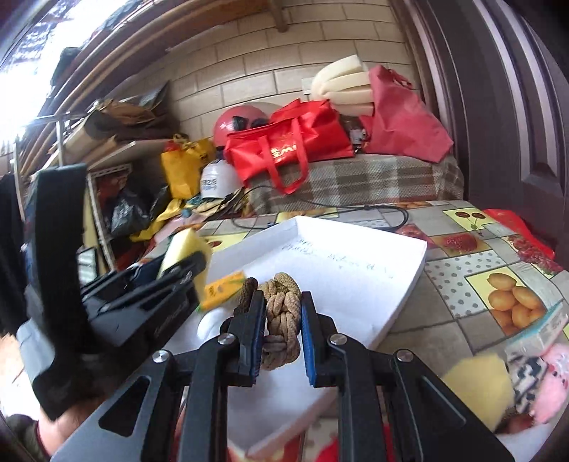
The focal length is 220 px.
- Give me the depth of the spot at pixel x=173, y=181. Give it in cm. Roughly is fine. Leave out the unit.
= 81
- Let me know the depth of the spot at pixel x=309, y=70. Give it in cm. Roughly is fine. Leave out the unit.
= 77
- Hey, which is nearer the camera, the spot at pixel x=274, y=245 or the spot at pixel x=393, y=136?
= spot at pixel x=274, y=245
